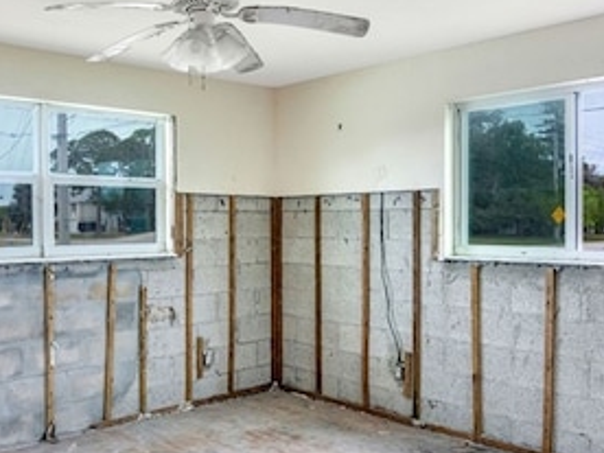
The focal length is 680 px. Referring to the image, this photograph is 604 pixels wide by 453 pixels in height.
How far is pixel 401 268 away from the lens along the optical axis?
5290 millimetres

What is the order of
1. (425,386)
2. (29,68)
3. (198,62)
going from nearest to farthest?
(198,62) → (29,68) → (425,386)

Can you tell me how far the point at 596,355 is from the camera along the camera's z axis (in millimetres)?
4423

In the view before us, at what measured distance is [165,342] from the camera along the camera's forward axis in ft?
17.0

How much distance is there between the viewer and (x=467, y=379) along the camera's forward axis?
4.96 metres

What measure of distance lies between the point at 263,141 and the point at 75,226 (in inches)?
77.2

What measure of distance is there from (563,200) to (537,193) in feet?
0.56

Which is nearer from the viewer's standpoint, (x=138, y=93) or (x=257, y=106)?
(x=138, y=93)

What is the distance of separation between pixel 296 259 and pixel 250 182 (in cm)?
77

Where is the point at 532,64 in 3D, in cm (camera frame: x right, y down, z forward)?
(134, -98, 465)

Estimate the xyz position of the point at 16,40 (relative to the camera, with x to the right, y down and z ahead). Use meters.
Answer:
(-1.80, -1.18, 4.09)

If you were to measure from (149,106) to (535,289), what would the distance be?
2908 millimetres

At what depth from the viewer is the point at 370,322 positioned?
215 inches

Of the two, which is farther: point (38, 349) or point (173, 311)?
point (173, 311)

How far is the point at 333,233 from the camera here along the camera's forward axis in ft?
18.7

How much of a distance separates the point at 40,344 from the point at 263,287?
2.21m

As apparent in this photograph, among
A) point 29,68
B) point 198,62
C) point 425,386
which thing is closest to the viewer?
point 198,62

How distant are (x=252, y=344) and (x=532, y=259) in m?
2.33

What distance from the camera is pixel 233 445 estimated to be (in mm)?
4518

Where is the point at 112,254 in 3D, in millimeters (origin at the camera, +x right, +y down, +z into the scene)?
(-1405, 210, 4865)

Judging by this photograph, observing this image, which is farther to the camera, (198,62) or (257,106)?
(257,106)

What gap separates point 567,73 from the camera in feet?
14.8

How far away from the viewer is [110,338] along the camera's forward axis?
15.6ft
